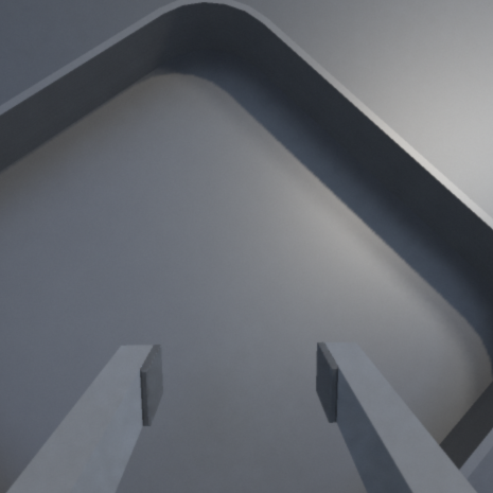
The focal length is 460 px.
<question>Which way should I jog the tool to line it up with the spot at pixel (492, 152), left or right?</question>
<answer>right</answer>
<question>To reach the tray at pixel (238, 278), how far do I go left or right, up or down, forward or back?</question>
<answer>0.0 cm left / 0.9 cm up / 9.5 cm forward</answer>
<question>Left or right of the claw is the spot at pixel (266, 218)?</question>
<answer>right</answer>
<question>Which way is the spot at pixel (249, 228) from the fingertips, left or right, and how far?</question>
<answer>0.6 cm right</answer>
